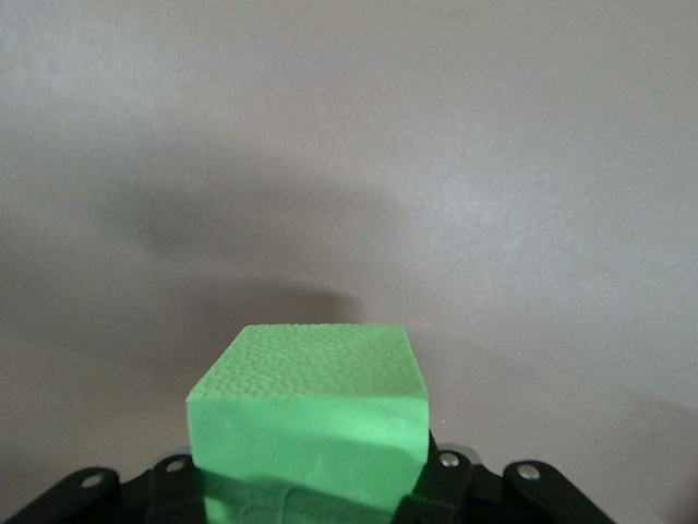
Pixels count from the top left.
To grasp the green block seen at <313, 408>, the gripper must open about 2.4 in.
